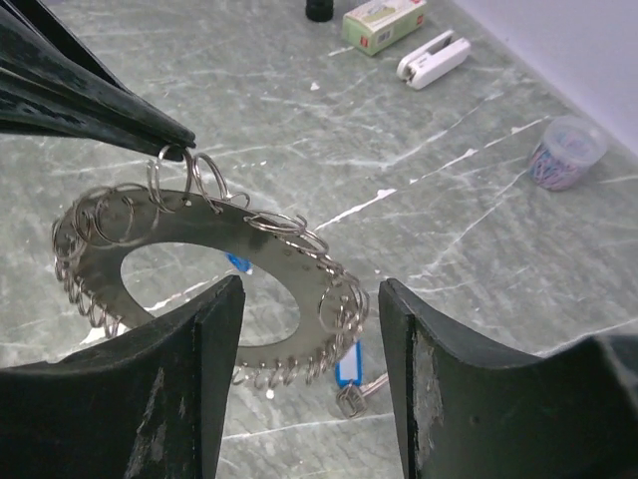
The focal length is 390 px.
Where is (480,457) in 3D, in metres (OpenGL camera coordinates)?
(0.025, -0.035, -0.062)

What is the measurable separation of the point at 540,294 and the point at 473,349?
0.344 metres

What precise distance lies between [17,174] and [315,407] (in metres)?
0.393

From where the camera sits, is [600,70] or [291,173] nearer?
[291,173]

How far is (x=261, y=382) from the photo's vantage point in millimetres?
322

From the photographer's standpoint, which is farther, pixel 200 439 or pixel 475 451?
pixel 200 439

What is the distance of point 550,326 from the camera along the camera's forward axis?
0.355 meters

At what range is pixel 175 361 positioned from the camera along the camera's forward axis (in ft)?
0.268

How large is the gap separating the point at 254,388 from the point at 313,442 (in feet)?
0.206

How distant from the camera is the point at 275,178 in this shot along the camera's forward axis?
42.3 centimetres

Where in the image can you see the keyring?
(199, 228)

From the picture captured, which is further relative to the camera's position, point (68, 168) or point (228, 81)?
point (228, 81)

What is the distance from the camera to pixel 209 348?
105 millimetres

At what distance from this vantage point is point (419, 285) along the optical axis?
370mm

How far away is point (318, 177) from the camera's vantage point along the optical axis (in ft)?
1.398

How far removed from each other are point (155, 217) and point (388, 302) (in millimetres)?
85

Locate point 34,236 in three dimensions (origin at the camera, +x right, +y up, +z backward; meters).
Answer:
(-0.286, 0.001, -0.379)

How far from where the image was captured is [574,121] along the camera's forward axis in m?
0.407
